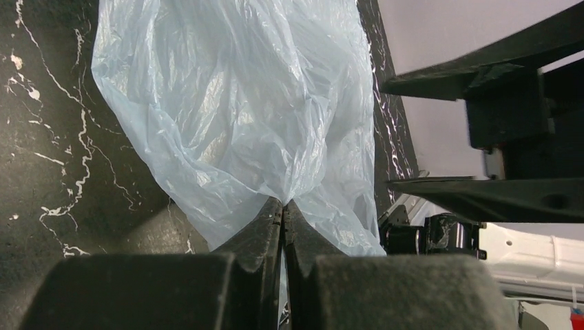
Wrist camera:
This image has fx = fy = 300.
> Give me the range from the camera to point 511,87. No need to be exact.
0.19 metres.
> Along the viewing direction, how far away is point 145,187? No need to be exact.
0.25 metres.
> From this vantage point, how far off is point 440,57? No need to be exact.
0.64 metres.
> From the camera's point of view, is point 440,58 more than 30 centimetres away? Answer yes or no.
Yes.
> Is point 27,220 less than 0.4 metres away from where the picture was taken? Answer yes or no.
Yes.
